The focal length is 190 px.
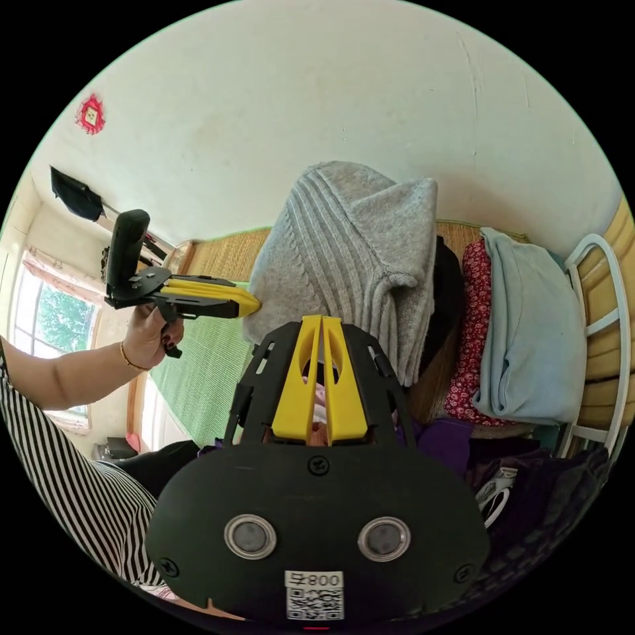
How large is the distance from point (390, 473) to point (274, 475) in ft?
0.112

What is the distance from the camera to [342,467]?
0.147ft

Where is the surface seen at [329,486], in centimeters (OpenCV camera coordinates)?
(0.2, 4.6, 4.0)

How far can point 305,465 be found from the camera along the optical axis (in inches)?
1.78

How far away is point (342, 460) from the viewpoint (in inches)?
1.83

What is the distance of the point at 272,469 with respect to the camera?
44 millimetres

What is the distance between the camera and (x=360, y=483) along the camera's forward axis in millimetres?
41

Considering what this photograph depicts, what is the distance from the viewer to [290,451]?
49 mm

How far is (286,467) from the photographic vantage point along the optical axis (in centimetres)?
4.4

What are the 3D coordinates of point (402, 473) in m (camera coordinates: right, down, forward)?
(0.024, 0.045, 0.042)

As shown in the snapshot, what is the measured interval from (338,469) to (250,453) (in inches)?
1.06

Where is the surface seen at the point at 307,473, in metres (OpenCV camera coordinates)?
(-0.004, 0.043, 0.043)

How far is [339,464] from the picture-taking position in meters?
0.046

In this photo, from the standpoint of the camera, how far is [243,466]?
1.69 inches
